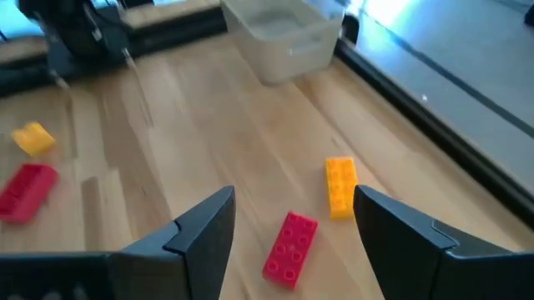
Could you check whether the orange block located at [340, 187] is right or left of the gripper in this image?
right

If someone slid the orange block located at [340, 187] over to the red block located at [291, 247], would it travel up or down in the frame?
down

